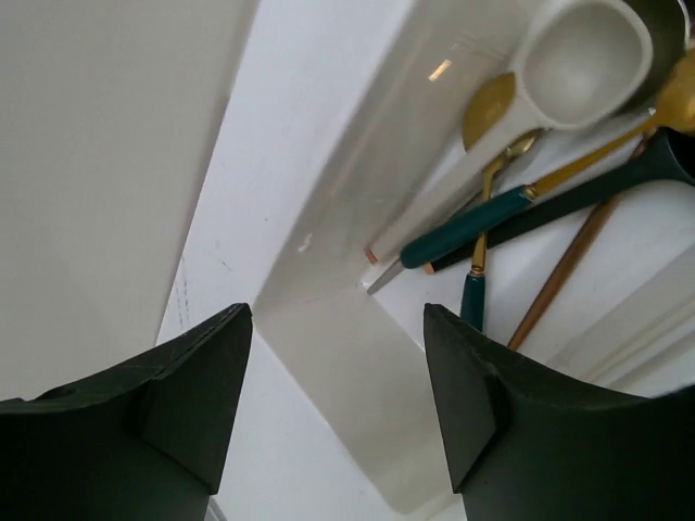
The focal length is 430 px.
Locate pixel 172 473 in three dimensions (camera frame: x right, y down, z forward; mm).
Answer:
(-37, 42, 86)

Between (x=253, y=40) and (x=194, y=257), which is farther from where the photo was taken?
(x=194, y=257)

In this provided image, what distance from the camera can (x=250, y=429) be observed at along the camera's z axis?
1.442 feet

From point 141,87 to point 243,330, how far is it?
0.26 m

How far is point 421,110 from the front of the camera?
19.6 cm

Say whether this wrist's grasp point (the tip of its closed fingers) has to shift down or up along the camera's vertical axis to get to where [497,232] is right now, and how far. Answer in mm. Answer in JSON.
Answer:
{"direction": "up", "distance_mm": 33}

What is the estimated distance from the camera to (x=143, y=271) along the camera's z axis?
44.5 cm

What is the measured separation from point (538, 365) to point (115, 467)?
0.08 m

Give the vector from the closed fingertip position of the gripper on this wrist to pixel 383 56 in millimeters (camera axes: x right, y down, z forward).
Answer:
(18, -93, 6)

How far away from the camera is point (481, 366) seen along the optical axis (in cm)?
8.8

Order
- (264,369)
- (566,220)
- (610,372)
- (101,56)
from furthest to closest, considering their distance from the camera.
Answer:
(264,369) → (101,56) → (566,220) → (610,372)

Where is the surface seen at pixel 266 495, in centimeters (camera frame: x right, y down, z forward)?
(-8.9, 24.2, 44.6)

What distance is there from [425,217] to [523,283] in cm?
6.5

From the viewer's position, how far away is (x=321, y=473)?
37.7cm

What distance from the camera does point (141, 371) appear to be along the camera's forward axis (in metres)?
0.09

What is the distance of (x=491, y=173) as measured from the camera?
209 mm

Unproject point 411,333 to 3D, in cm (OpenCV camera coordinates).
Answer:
(4.0, 4.4, 27.9)

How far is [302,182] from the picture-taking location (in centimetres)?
32.3

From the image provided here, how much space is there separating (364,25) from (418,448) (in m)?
0.25

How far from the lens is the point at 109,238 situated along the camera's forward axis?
0.38m

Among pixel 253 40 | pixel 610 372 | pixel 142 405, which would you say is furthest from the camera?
pixel 253 40

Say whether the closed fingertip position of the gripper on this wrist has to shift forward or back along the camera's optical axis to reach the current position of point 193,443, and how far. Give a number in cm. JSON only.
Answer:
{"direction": "back", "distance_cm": 5.1}

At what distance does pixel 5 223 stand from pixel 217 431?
0.993 feet

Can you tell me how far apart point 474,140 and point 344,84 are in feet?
0.35

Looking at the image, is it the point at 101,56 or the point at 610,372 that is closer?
the point at 610,372

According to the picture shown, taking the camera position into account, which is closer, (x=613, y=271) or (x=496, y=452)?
(x=496, y=452)

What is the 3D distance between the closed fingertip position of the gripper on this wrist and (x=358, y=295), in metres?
0.14
